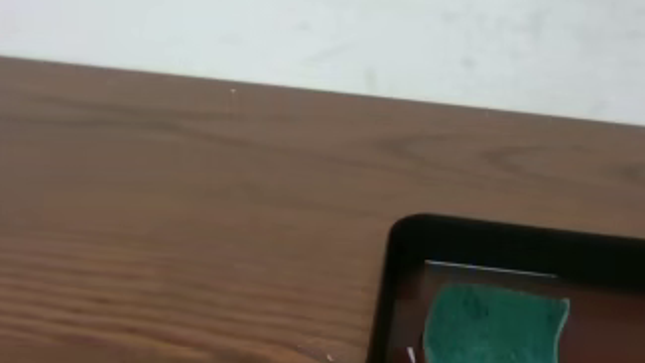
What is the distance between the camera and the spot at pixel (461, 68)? Approx. 59.3 centimeters
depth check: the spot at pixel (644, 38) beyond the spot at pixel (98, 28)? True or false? False
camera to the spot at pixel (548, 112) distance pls Approx. 59.6 centimeters
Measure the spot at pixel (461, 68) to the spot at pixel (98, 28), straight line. Approx. 34.4 centimeters
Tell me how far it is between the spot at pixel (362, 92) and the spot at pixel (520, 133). Approx. 15.9 centimeters
